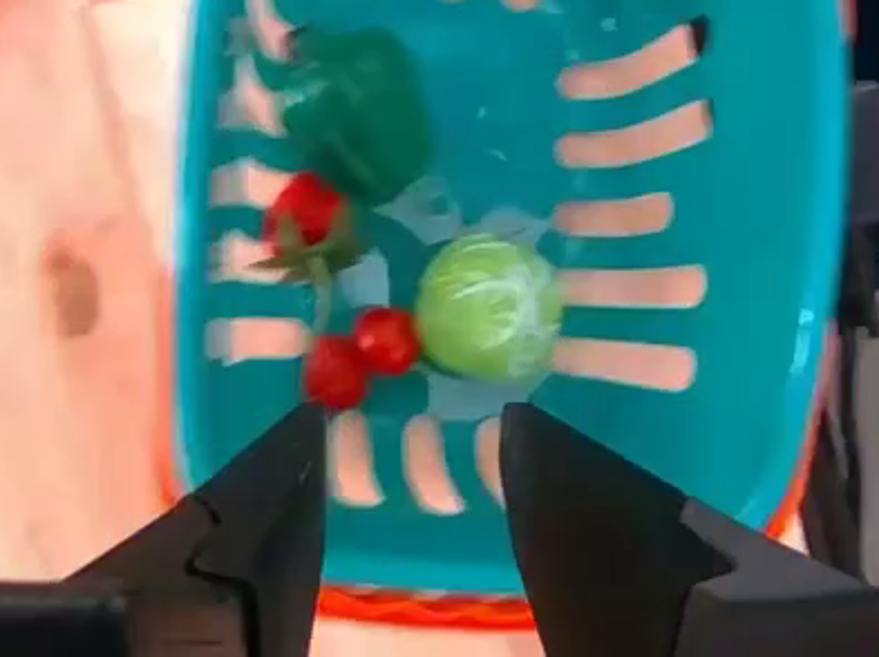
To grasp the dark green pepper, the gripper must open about 0.047m.
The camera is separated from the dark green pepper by 0.230m.
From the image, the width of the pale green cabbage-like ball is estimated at 0.048m.
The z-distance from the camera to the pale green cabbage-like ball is 0.239m.
